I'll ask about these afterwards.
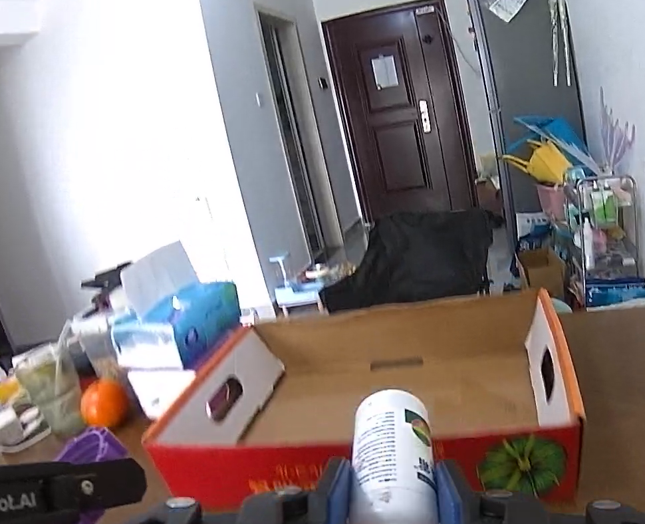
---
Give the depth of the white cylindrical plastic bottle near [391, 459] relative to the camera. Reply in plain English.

The depth is 12 centimetres.

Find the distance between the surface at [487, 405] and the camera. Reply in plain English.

41 centimetres.

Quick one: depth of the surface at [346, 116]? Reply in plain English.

Approximately 473 centimetres.

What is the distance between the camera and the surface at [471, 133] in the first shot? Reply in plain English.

The camera is 441 centimetres from the surface at [471, 133] in the first shot.

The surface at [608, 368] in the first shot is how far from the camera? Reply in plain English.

Roughly 41 centimetres.

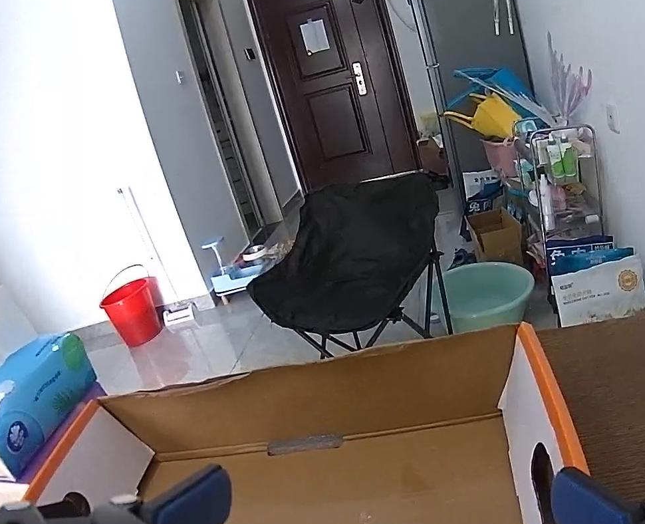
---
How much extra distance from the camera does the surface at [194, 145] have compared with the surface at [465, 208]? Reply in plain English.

By about 46 centimetres.

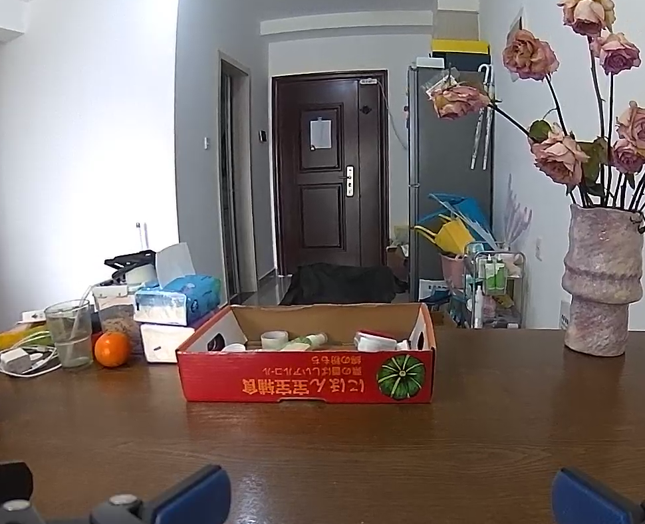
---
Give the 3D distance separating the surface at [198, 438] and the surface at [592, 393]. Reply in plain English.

Approximately 51 centimetres.

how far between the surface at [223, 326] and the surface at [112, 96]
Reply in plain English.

Close to 281 centimetres.

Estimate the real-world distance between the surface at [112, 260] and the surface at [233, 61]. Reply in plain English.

The distance is about 355 centimetres.

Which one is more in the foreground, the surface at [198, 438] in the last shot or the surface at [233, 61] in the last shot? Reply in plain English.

The surface at [198, 438] in the last shot is the nearer one.

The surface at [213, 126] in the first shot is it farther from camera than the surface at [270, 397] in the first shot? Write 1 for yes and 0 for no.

1

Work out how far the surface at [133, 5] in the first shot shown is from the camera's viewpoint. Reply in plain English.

Depth: 266 centimetres.

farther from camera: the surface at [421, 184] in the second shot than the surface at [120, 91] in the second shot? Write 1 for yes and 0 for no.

0

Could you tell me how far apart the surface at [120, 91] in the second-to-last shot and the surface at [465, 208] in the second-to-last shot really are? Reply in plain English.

It's about 195 centimetres.

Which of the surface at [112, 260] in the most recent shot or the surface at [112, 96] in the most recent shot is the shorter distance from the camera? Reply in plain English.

The surface at [112, 260] in the most recent shot.

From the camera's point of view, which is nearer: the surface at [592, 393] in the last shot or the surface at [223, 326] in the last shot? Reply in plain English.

The nearer one is the surface at [592, 393] in the last shot.

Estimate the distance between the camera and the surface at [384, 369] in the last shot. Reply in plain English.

It's about 58 centimetres away.

